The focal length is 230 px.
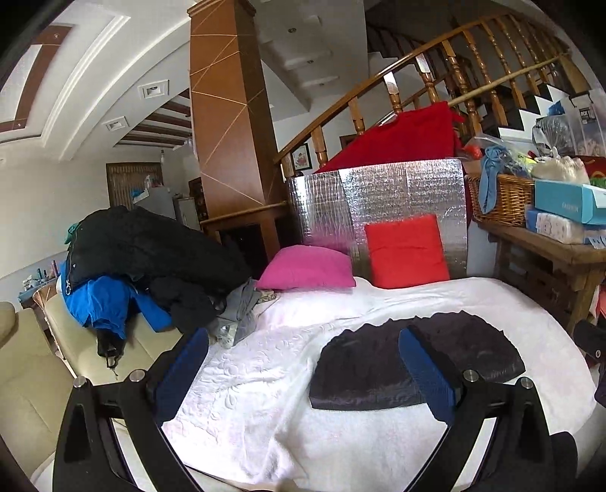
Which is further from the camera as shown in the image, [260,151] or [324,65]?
[324,65]

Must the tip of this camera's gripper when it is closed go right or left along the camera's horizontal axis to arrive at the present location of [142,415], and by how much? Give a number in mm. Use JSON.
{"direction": "left", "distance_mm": 52}

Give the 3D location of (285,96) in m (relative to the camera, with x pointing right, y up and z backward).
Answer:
(-0.292, 2.809, -3.292)

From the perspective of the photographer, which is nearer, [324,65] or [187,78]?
[187,78]

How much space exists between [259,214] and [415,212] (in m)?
0.839

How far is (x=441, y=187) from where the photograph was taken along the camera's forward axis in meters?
1.043

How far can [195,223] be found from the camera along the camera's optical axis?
4.807m

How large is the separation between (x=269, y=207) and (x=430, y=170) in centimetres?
88.2

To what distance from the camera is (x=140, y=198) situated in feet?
11.453

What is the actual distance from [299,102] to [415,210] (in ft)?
12.095

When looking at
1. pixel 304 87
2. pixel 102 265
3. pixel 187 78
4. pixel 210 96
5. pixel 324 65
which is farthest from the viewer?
pixel 304 87

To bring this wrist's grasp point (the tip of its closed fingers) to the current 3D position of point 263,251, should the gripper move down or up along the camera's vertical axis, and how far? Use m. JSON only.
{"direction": "up", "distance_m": 0.080}

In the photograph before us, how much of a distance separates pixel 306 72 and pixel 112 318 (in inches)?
159.81

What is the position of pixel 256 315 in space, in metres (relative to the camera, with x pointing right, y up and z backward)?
(-0.187, -0.228, -0.914)

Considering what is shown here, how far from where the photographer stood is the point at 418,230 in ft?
3.639

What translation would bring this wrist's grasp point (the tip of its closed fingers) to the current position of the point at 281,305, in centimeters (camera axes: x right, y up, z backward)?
(-8.3, -15.2, -79.3)

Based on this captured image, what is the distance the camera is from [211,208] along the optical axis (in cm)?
122.2

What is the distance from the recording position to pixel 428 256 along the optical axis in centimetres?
103.1

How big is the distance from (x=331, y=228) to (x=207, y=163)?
807 millimetres

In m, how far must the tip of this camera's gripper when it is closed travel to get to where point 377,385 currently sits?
0.398

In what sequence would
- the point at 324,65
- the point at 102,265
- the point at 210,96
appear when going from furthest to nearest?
the point at 324,65 > the point at 210,96 > the point at 102,265

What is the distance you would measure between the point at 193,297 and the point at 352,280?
57.4cm

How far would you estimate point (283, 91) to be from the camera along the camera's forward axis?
121.64 inches

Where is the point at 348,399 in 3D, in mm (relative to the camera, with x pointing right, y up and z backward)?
(94, -285, -406)

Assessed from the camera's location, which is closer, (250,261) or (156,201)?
(250,261)

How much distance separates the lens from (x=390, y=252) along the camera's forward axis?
44.04 inches

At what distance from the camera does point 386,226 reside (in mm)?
1194
